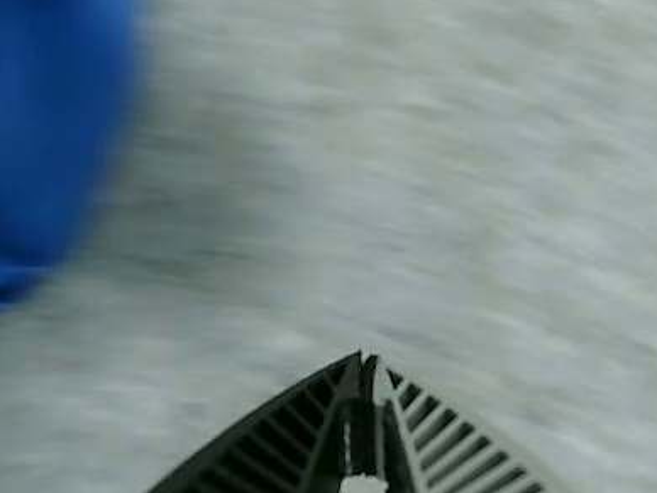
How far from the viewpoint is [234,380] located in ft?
0.60

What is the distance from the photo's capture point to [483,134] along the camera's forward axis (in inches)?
7.68

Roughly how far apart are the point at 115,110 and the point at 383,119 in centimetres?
6.5

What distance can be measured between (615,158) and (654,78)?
26 millimetres

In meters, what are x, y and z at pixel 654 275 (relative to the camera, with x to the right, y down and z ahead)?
(0.083, 0.007, 0.188)

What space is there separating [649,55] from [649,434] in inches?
3.93

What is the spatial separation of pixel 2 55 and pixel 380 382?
129 millimetres

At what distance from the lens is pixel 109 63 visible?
0.626 ft

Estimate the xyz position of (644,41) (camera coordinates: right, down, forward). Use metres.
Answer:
(0.085, -0.055, 0.201)

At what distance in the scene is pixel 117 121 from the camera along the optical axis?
191 mm

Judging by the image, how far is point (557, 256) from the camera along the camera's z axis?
189mm

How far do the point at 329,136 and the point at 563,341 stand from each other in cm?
7.8

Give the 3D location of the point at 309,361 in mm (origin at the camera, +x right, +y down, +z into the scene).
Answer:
(-5, 27, 183)

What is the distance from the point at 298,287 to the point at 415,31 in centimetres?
7.4

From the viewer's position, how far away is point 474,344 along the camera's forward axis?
184 mm

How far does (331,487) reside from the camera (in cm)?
11.4

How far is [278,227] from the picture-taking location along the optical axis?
0.621 ft

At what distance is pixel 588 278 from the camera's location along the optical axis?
18.7 centimetres
